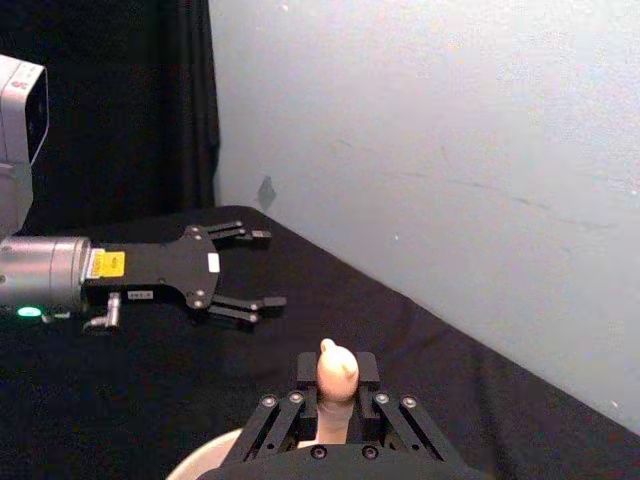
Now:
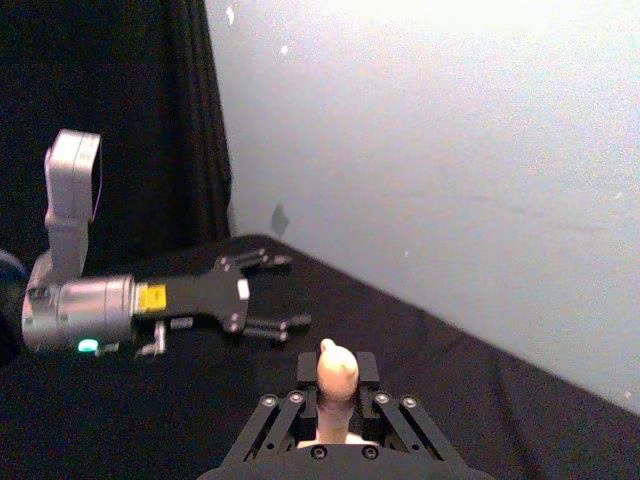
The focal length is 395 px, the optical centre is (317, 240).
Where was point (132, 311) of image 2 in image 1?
[83, 278]
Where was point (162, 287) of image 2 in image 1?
[121, 254]
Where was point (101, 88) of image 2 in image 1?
[82, 33]
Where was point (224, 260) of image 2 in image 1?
[195, 230]
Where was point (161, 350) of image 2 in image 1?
[114, 323]
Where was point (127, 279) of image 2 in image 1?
[80, 242]
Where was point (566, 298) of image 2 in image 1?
[563, 298]
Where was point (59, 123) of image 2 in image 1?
hidden
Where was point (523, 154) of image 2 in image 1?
[534, 139]
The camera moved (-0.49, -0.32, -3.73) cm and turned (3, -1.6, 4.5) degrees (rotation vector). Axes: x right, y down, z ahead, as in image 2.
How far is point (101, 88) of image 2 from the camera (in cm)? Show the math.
Match in image 1: (82, 33)
Lens distortion: small
Without the rotation = (82, 33) rotated by (-3, 1.6, -4.5) degrees = (88, 79)
Parallax in x = 88 − 101 = -13 px
Pixels from centre = 88 − 317 = -229 px
Depth = (focal length × move right − pixels from centre × move ahead) / parallax = (395 × (-0.49) − (-229) × (-3.73)) / (-13) = (-193.55 − 854.17) / (-13) = -1047.72 / (-13) = 80.6 cm
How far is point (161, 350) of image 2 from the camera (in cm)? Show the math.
Match in image 1: (114, 323)
Lens distortion: small
Without the rotation = (114, 323) rotated by (-3, 1.6, -4.5) degrees = (133, 359)
Parallax in x = 133 − 161 = -28 px
Pixels from centre = 133 − 317 = -184 px
Depth = (focal length × move right − pixels from centre × move ahead) / parallax = (395 × (-0.49) − (-184) × (-3.73)) / (-28) = (-193.55 − 686.32) / (-28) = -879.87 / (-28) = 31.4 cm
